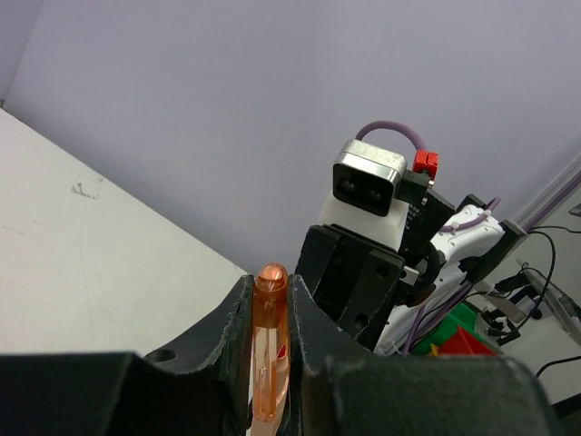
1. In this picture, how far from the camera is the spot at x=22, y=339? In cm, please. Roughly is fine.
About 38 centimeters
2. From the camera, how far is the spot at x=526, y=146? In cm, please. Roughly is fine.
About 71 centimeters
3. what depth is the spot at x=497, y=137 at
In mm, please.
About 704 millimeters
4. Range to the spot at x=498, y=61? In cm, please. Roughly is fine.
About 66 centimeters
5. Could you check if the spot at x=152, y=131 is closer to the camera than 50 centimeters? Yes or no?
No
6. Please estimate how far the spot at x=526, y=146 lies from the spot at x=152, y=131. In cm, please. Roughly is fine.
About 77 centimeters
